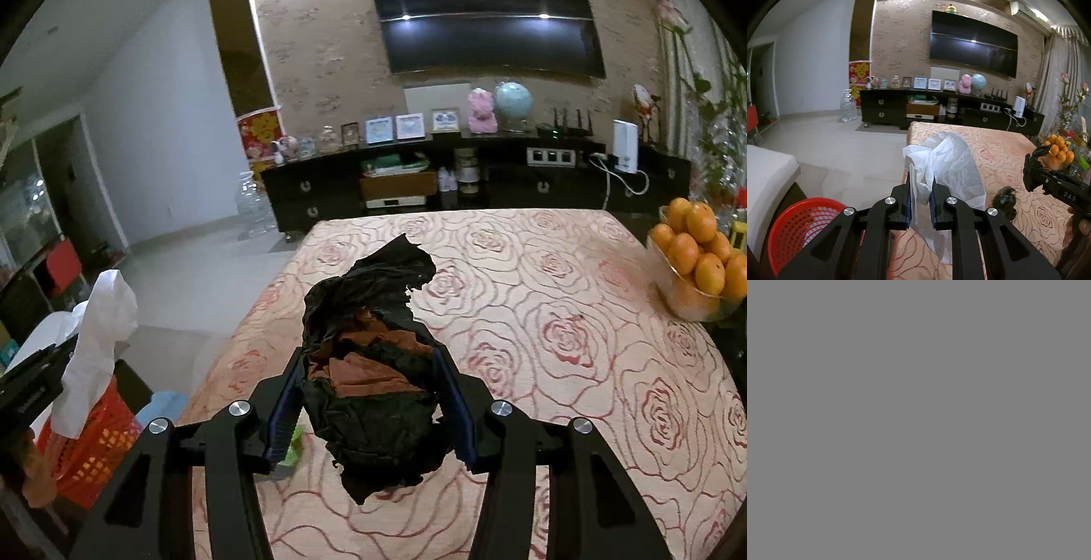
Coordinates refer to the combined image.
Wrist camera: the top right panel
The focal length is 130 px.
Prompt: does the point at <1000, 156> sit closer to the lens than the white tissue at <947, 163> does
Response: No

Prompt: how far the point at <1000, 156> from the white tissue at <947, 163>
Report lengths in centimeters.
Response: About 41.2 centimeters

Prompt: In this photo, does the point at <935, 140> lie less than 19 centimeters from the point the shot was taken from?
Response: Yes

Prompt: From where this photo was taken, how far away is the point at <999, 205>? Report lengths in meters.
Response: About 0.222 meters

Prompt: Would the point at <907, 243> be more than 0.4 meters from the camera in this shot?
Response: No

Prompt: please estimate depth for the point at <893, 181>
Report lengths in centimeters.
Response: About 83.1 centimeters

